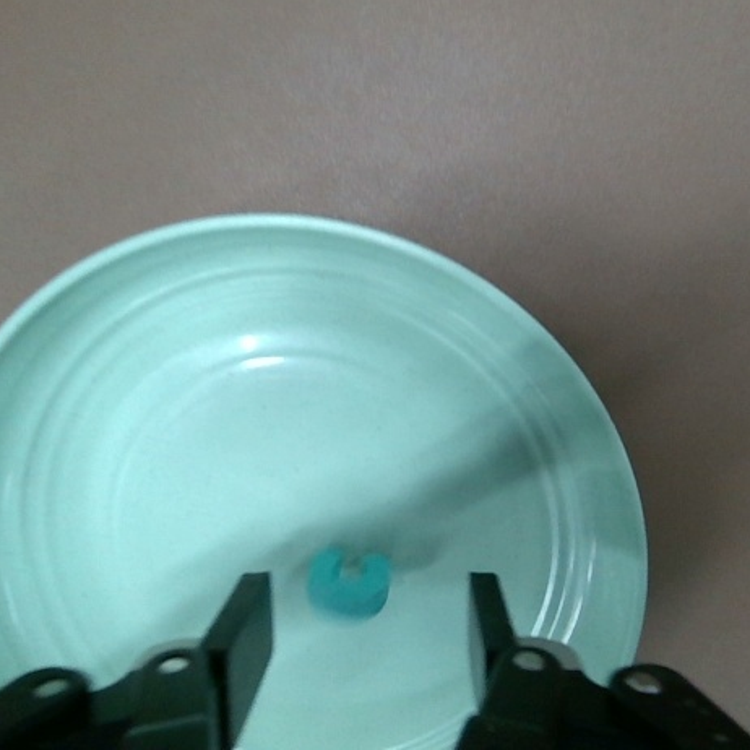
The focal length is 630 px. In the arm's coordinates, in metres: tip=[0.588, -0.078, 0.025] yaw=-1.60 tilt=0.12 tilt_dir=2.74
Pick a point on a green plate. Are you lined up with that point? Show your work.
Green plate: pixel (252, 392)
Where the gripper would land: (377, 556)
Error right in the image ~ -0.035 m
Error up in the image ~ 0.051 m
Image right, in the arm's axes = (cos(yaw), sin(yaw)) = (cos(-1.60), sin(-1.60)) = (-0.029, -1.000)
Image up, in the arm's axes = (-sin(yaw), cos(yaw)) = (1.000, -0.029)
Move = error right * image right + error up * image up = -0.035 * (-0.029, -1.000) + 0.051 * (1.000, -0.029) = (0.052, 0.034) m
Target = tip + move = (0.588, -0.078) + (0.052, 0.034) = (0.640, -0.044) m
Length of the move = sqrt(0.052**2 + 0.034**2) = 0.062 m
Lined up (within 0.02 m)? 0.062 >= 0.02, so no
